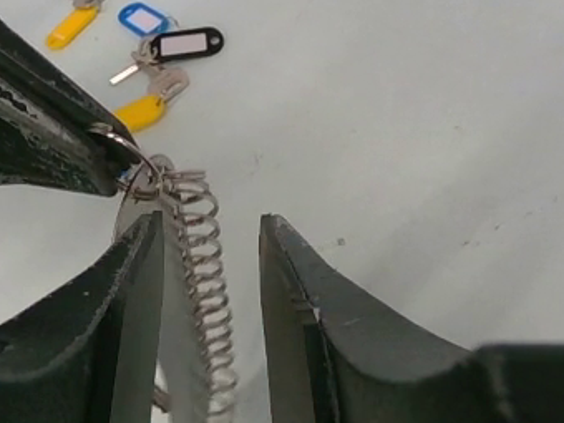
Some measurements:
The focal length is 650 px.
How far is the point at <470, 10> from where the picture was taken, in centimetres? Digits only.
38.3
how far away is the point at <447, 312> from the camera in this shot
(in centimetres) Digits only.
29.7
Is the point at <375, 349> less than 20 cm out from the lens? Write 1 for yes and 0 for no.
1
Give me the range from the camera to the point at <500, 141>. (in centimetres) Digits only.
33.4
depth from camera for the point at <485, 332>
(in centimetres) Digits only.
29.0
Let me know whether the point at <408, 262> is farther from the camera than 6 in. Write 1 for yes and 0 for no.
1
